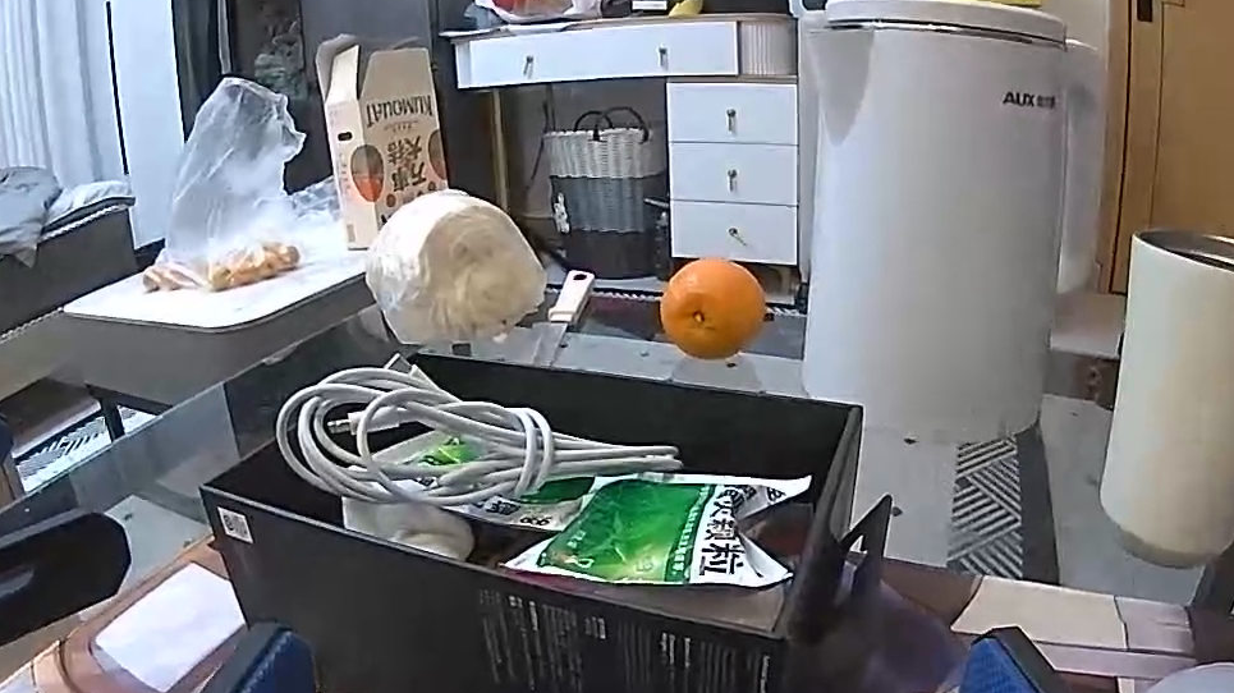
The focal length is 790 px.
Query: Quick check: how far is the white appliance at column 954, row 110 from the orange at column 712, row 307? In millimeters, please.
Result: 191mm
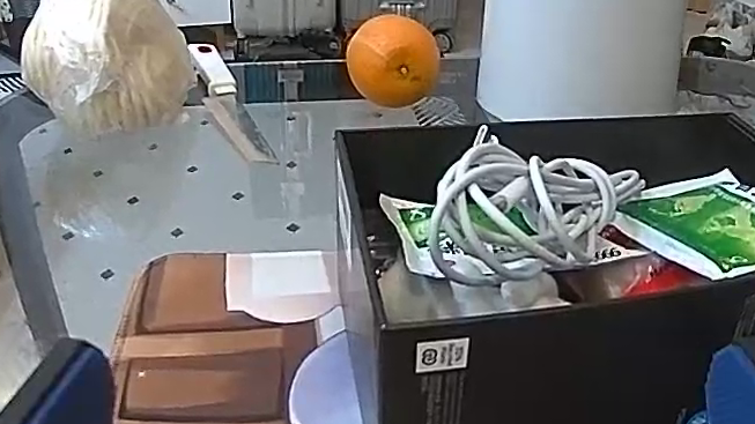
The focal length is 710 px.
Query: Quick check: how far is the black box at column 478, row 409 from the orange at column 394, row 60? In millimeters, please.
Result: 312mm
